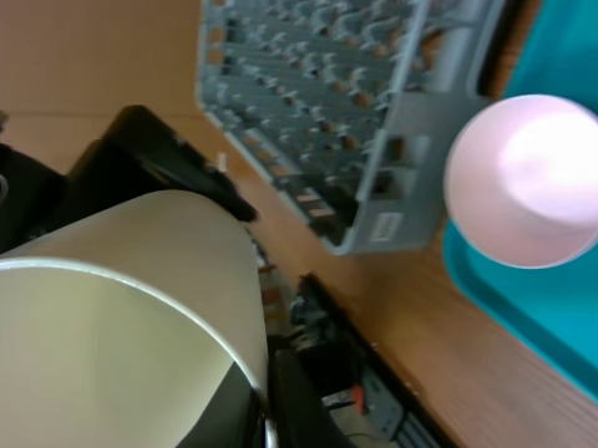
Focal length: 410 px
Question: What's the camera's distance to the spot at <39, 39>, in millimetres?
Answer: 654 mm

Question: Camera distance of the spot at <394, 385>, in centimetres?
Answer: 48.0 cm

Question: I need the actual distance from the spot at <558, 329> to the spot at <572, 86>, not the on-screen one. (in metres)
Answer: 0.182 m

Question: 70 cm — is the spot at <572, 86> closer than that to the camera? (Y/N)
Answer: Y

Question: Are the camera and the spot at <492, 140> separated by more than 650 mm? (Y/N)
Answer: N

